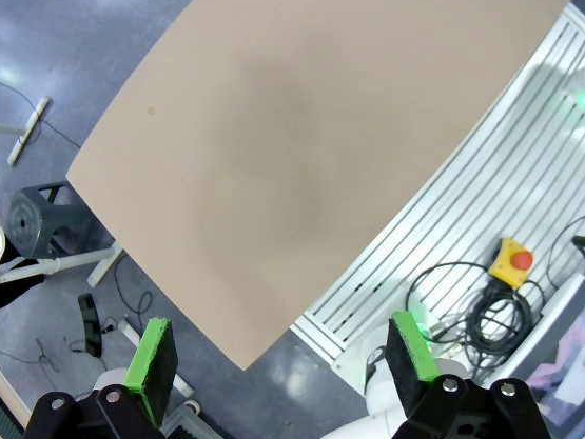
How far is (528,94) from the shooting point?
0.70 metres

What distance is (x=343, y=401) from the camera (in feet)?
5.20

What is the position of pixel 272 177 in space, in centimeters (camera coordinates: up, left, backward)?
(7.6, 3.6, -68.3)

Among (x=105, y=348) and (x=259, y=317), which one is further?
(x=105, y=348)

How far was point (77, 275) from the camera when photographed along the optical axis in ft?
6.00

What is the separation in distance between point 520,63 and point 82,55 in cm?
208.7

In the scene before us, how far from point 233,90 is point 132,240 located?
0.37 metres

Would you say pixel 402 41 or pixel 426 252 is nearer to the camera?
pixel 402 41

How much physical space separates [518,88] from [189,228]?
2.495ft

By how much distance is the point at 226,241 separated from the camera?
2.317 ft

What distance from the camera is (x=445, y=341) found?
70.3cm

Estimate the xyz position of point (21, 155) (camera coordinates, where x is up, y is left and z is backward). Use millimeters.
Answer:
(396, 1650, -1901)

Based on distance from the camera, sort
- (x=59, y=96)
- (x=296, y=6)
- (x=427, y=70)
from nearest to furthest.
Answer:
1. (x=427, y=70)
2. (x=296, y=6)
3. (x=59, y=96)

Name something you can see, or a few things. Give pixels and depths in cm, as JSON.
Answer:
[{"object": "bare tan table", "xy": [294, 141], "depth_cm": 67.2}, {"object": "yellow emergency-stop box", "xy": [511, 262], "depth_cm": 66.4}]

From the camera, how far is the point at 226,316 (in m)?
0.71

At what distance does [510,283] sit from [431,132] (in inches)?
13.65

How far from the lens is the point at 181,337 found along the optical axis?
1726 millimetres

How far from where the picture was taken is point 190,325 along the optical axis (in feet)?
5.62
